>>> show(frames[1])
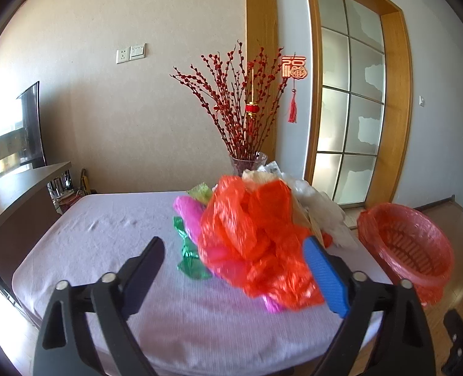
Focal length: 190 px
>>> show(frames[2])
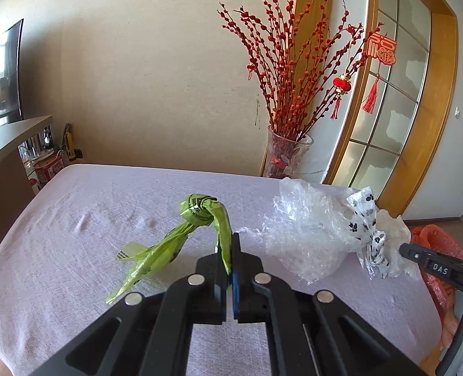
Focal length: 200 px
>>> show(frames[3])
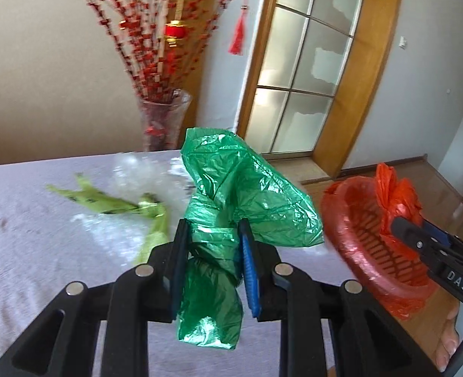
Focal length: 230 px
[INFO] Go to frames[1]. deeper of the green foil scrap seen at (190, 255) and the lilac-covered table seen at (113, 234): The lilac-covered table.
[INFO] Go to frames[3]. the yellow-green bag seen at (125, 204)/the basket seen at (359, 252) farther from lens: The basket.
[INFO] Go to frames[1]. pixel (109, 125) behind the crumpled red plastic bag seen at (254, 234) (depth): 67.3 cm.
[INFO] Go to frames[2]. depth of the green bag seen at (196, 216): 11.7 cm.
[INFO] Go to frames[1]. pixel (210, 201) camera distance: 18.0 cm.
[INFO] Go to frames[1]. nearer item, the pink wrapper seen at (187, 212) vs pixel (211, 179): The pink wrapper seen at (187, 212).
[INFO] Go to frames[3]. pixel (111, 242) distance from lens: 23.4 cm.
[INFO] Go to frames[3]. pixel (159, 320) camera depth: 6.7 cm.
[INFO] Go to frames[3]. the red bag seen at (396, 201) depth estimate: 17.3 cm.
